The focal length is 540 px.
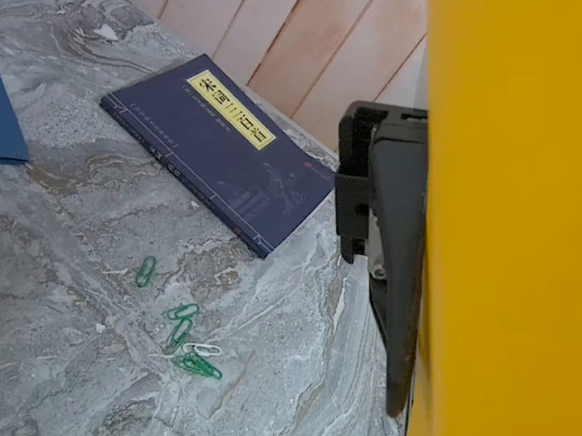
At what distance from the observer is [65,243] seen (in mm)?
423

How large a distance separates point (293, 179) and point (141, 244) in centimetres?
16.5

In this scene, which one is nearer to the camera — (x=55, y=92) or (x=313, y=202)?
(x=55, y=92)

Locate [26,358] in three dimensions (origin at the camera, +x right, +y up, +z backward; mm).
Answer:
(-144, -77, -365)

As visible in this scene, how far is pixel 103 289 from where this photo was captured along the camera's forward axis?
1.361ft

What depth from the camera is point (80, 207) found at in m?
0.448

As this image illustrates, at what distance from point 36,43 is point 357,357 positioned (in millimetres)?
362

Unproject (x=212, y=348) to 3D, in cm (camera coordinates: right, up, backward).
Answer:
(-5.1, -9.0, -42.4)

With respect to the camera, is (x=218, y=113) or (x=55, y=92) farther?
(x=218, y=113)

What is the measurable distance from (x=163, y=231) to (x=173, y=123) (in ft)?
0.360

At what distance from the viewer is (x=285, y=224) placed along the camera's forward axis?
528mm

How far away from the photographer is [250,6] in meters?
0.674

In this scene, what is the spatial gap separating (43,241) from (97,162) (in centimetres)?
8.6

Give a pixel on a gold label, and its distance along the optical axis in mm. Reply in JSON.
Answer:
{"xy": [230, 110], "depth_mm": 577}

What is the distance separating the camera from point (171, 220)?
0.482 m

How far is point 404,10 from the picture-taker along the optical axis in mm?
627

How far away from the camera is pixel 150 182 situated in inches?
19.52
